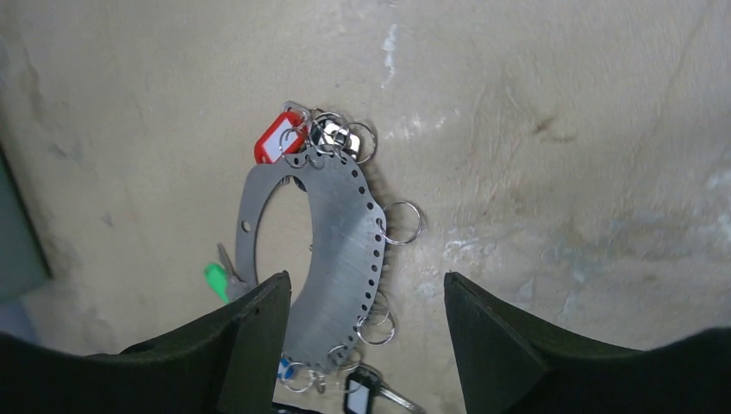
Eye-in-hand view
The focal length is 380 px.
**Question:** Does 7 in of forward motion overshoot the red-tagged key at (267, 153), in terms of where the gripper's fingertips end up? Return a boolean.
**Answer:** true

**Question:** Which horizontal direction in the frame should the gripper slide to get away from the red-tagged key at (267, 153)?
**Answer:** right

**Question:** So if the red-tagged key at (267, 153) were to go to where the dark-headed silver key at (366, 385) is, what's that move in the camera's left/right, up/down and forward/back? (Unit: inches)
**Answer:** right: 2.5 in, down: 6.0 in, forward: 0.3 in

